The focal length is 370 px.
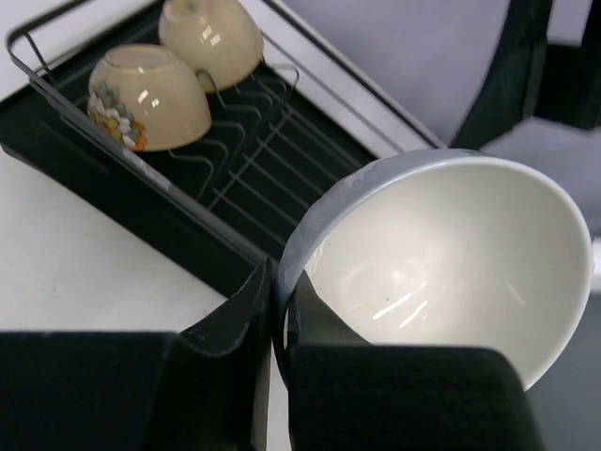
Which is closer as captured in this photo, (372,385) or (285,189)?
(372,385)

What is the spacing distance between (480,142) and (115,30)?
1.352ft

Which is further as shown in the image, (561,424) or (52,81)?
(561,424)

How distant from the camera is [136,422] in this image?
0.096 ft

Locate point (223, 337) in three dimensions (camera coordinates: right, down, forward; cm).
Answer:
(-1.5, 2.2, 7.4)

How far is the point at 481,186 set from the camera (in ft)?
0.465

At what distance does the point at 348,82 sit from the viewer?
1.441ft

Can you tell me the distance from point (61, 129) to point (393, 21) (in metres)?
0.523

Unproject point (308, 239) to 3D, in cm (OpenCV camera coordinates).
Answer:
(0.3, 0.3, 11.4)

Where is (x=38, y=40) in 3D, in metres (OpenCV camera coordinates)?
(-0.302, -0.217, 0.422)

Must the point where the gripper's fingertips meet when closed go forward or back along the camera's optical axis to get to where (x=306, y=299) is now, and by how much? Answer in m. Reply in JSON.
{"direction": "back", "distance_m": 0.047}

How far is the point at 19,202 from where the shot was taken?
367 millimetres

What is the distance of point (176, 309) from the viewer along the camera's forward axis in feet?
1.305

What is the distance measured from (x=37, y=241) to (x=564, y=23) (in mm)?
712

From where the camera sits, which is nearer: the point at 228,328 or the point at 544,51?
the point at 228,328

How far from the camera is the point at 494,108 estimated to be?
215mm

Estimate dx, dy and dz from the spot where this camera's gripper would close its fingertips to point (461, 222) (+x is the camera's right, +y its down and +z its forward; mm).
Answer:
(78, -20, 14)

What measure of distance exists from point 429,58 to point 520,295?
581 millimetres

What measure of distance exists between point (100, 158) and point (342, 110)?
299 mm

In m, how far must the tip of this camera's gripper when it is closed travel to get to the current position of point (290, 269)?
0.036

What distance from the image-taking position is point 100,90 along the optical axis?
0.309m

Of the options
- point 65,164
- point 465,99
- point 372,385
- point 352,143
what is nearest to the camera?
point 372,385

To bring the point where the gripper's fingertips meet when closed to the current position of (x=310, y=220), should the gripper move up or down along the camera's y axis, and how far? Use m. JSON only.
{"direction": "up", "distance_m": 0.020}

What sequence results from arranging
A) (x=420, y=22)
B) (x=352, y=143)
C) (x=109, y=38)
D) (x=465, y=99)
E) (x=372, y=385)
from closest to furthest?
(x=372, y=385)
(x=109, y=38)
(x=352, y=143)
(x=420, y=22)
(x=465, y=99)

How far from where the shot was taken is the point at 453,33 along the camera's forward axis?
58.0 centimetres

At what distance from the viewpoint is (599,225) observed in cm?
72.4

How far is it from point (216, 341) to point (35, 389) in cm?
4.3
